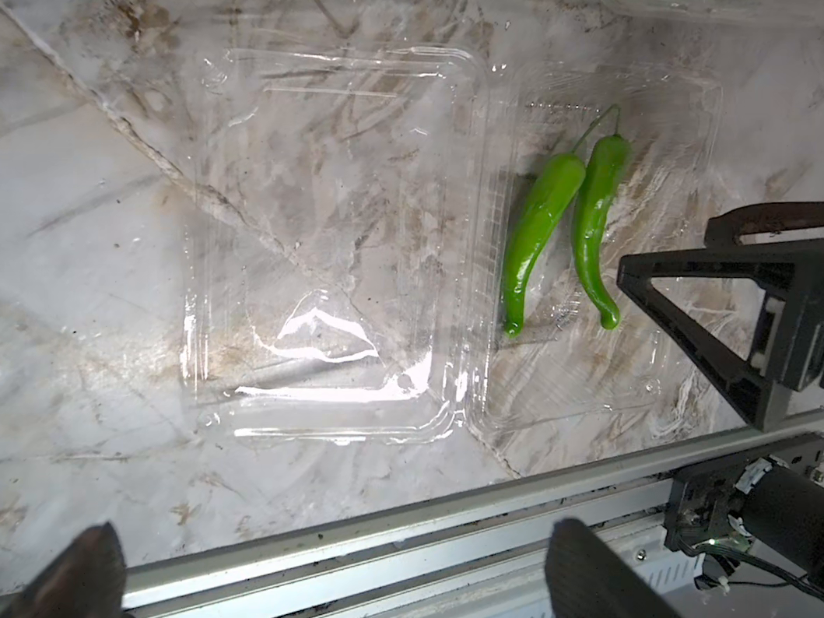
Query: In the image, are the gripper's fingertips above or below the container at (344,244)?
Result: The gripper's fingertips appear below the container at (344,244) in the image.
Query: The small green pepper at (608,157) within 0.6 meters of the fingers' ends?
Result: yep
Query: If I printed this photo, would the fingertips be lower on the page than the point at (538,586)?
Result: Nope.
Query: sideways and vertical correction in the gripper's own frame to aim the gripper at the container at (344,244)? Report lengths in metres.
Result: It's 0.003 meters to the right and 0.032 meters down in the gripper's frame.
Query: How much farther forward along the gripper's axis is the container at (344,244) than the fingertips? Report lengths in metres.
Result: 0.179 meters more.
